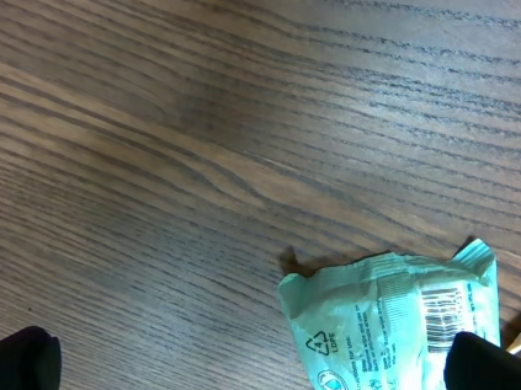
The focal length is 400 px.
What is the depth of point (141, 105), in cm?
15.6
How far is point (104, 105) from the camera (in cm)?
15.8
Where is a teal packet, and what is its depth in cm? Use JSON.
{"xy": [379, 311], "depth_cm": 14.6}
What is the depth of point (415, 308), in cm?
14.5
